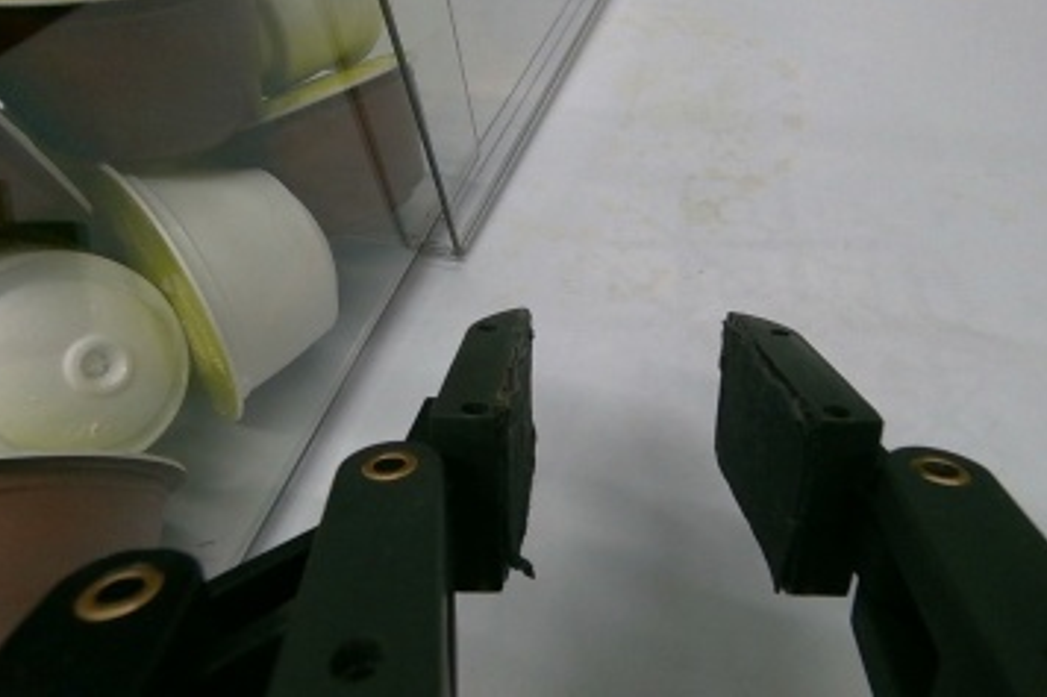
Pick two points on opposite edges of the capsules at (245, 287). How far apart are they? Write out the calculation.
Actual size ~ 4.0 cm
Endpoints: (161, 176), (296, 354)
Size in pixels = sqrt((296 - 161)**2 + (354 - 176)**2) = 223 px
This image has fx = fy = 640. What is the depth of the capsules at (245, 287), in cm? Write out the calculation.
Distance = focal length * actual size / size in pixels = 640 * 4.0 / 223 = 11.5 cm
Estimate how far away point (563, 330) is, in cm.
15.4
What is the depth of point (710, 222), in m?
0.172
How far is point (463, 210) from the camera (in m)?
0.182
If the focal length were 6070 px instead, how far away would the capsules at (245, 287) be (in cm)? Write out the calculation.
Distance = focal length * actual size / size in pixels = 6070 * 4.0 / 223 = 108.9 cm
